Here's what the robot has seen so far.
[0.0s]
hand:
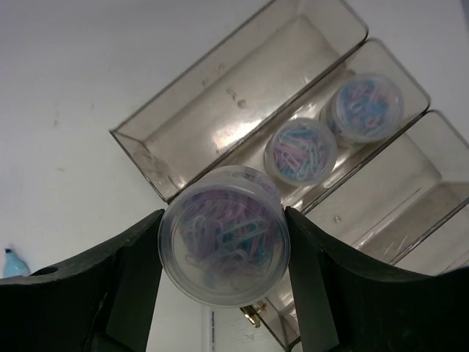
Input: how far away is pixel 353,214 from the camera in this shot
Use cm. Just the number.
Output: 29.5
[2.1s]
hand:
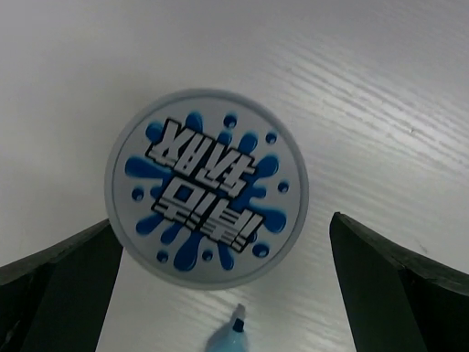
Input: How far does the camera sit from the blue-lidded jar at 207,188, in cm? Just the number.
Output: 11.1
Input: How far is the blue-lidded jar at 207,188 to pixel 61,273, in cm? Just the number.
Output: 4.7
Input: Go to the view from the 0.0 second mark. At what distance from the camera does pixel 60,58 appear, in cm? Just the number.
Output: 31.2
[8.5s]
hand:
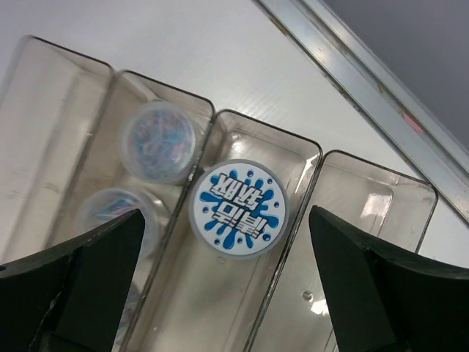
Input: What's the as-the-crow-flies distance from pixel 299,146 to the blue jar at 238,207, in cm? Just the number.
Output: 9.6
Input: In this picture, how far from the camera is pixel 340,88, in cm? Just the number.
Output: 26.3
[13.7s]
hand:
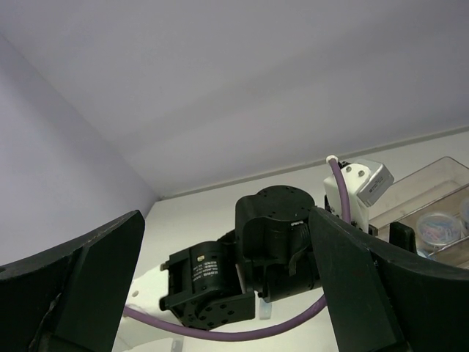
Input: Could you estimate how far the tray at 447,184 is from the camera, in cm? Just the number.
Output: 54.6
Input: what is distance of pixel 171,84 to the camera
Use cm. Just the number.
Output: 78.0
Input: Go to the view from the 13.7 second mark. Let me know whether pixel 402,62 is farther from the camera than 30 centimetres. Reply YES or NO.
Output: YES.
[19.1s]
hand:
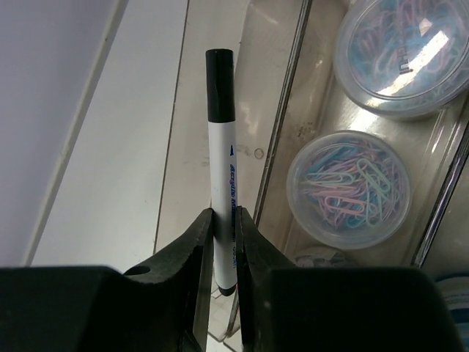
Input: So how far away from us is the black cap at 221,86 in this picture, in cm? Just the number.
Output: 12.0
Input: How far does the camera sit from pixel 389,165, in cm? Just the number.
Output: 13.0
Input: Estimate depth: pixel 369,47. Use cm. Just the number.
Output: 13.1
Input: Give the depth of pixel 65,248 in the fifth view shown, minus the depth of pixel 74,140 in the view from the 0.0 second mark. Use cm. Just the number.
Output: 10.8
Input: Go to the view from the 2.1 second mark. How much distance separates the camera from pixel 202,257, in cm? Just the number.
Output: 11.4
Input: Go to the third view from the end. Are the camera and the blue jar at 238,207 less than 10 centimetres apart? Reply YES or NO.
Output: NO.
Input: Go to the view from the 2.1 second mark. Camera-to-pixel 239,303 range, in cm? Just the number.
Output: 18.8
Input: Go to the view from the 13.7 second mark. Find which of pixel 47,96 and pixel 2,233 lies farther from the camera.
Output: pixel 47,96
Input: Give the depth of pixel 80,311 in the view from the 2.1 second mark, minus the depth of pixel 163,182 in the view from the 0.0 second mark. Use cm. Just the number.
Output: -18.3
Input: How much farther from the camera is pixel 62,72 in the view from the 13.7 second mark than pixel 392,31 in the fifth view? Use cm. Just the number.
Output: 72.9
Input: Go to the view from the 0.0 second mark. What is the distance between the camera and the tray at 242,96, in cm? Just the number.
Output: 30.4
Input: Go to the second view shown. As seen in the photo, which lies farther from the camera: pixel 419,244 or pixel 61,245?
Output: pixel 419,244
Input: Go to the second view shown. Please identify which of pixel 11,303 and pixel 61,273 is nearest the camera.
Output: pixel 11,303
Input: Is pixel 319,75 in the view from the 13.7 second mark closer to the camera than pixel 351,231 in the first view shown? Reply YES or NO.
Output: NO.
